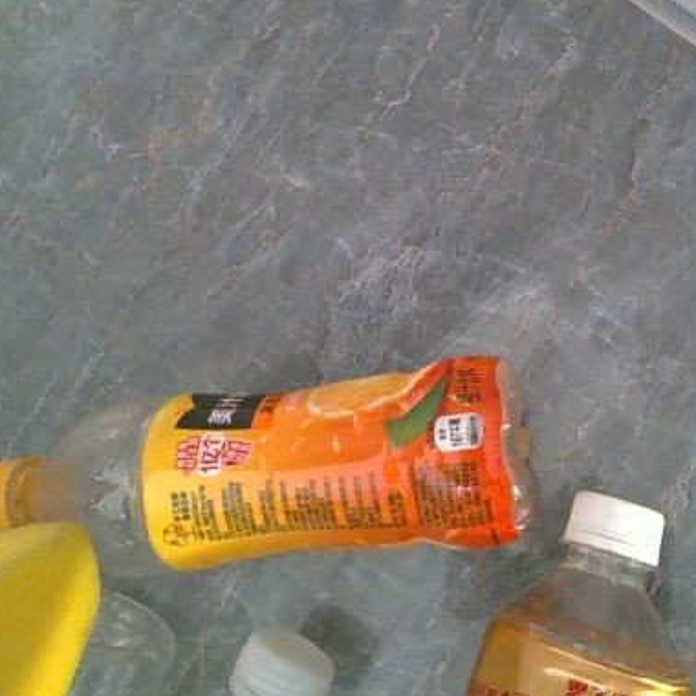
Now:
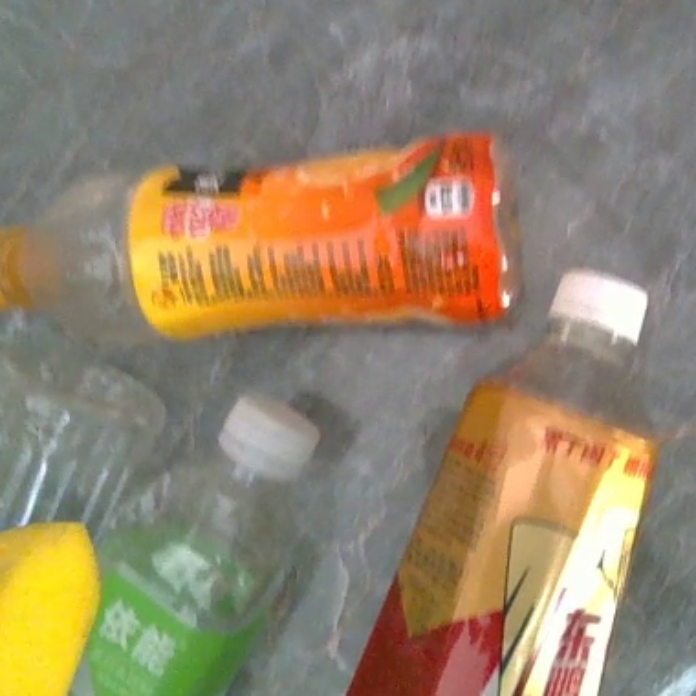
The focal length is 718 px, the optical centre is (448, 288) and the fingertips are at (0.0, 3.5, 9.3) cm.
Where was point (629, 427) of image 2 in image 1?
[655, 670]
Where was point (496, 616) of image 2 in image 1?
out of view
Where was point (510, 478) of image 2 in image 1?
out of view
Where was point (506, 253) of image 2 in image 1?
[517, 482]
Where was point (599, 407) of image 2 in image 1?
[623, 646]
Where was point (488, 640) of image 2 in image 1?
out of view
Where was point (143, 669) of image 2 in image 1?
out of view
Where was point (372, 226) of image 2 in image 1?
[383, 458]
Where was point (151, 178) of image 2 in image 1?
[165, 408]
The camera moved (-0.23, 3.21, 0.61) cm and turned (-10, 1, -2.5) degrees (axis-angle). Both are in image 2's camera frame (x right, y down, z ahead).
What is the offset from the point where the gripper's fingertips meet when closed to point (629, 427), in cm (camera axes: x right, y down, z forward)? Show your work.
Match in image 1: (655, 670)
Lens distortion: small
With the camera's turn undone = (655, 670) rotated by (10, -1, 2.5) degrees = (614, 528)
Shift in y = 528 − 427 = 101 px
Pixels from centre = 528 − 288 = 240 px
Depth = (focal length × move down − pixels from centre × move ahead) ÷ shift = (718 × 3.21 − 240 × 0.61) ÷ 101 = (2304.78 − 146.4) ÷ 101 = 2158.38 ÷ 101 = 21.4 cm
Right of the camera = (x − centre x) × depth ÷ focal length = (629 − 448) × 21.4 ÷ 718 = 5.4 cm
Down from the camera = (y − centre y) × depth ÷ focal length = (427 − 288) × 21.4 ÷ 718 = 4.1 cm
Offset = (right, down, depth) − fingertips = (5.4, 4.1, 21.4) − (0.0, 3.5, 9.3) = (5.4, 0.6, 12.1) cm
Between the fingers? no
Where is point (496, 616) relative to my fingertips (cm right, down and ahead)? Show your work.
Match in image 1: out of view, so can't triangulate
Depth by eye ≈ 19.6 cm
Right of the camera = (x − centre x) × depth ÷ focal length = (496 − 448) × 19.6 ÷ 718 = 1.3 cm
Down from the camera = (y − centre y) × depth ÷ focal length = (616 − 288) × 19.6 ÷ 718 = 9.0 cm
Offset = (right, down, depth) − fingertips = (1.3, 9.0, 19.6) − (0.0, 3.5, 9.3) = (1.3, 5.5, 10.3) cm
Between the fingers? no
